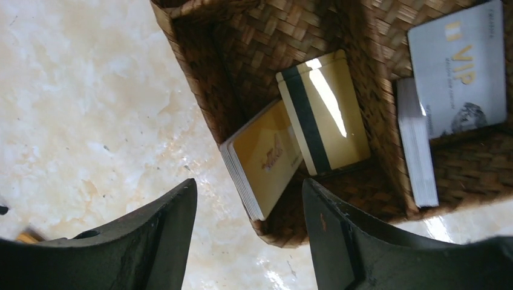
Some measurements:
> Distance check: which is closer to the gripper's fingertips, the grey VIP card at x=457, y=43 or the striped credit card at x=314, y=83?
striped credit card
> Which direction, right or left, gets the grey VIP card at x=457, y=43 over to the wicker basket at x=239, y=39?
left
> Regarding the picture, is the striped credit card at x=314, y=83 down or up from the wicker basket at x=239, y=39?
down
